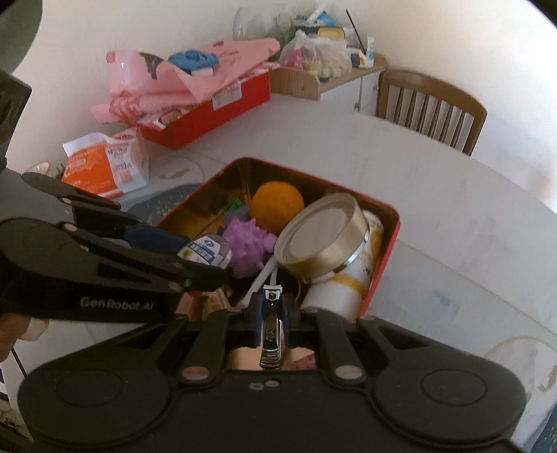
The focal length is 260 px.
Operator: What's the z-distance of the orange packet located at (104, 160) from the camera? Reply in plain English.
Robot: From where the picture was taken, the orange packet located at (104, 160) is about 12.0 in away.
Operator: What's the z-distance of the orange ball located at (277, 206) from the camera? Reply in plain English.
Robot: From where the picture was taken, the orange ball located at (277, 206) is about 9.2 in away.
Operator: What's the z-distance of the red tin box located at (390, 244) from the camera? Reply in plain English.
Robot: From where the picture was taken, the red tin box located at (390, 244) is about 7.3 in away.
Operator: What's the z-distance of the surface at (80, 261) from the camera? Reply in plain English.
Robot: From where the picture was taken, the surface at (80, 261) is about 3.1 in away.
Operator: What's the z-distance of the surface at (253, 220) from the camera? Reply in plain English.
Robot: From where the picture was taken, the surface at (253, 220) is about 9.1 in away.
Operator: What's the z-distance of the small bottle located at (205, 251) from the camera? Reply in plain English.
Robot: From where the picture was taken, the small bottle located at (205, 251) is about 7.2 in away.
